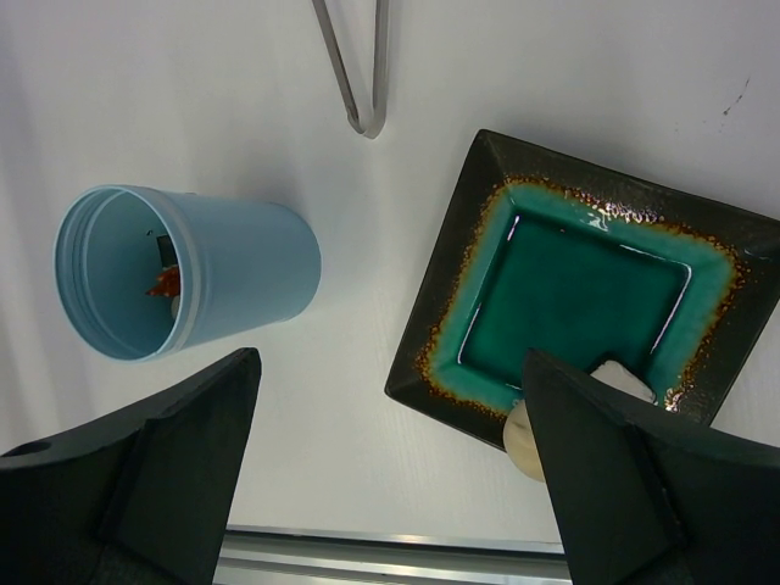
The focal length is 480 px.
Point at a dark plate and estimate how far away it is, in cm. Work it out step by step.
Location: (573, 258)
Opposite edges: (429, 267), (740, 366)
Size in the image = sqrt((740 - 429)**2 + (366 - 267)**2) = 326 px
Actual size ~ 20.6 cm
Depth = focal length * actual size / size in the image = 480 * 20.6 / 326 = 30.3 cm
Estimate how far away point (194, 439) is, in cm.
10.2
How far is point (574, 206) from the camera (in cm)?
31.6
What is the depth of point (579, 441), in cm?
10.4
